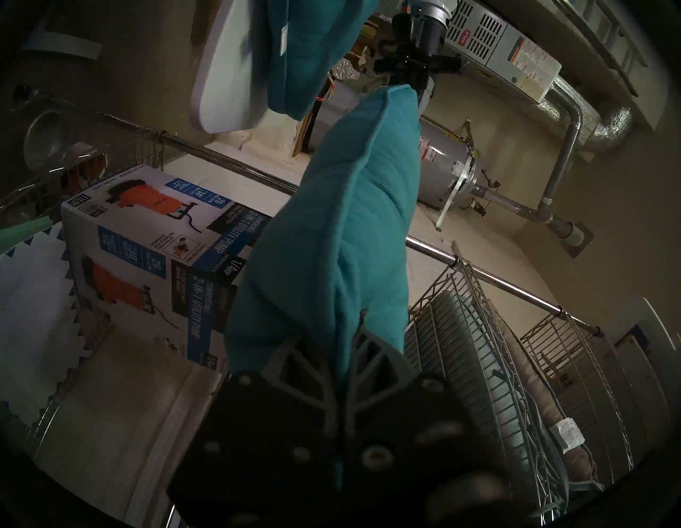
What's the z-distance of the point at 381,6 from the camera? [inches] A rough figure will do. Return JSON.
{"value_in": 56}
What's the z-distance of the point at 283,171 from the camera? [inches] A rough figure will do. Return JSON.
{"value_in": 73}
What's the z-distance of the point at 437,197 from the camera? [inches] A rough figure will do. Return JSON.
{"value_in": 87}
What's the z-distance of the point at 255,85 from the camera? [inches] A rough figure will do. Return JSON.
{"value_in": 16}
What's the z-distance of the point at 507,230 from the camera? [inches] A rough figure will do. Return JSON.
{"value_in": 111}
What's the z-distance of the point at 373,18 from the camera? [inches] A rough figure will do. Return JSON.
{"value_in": 59}
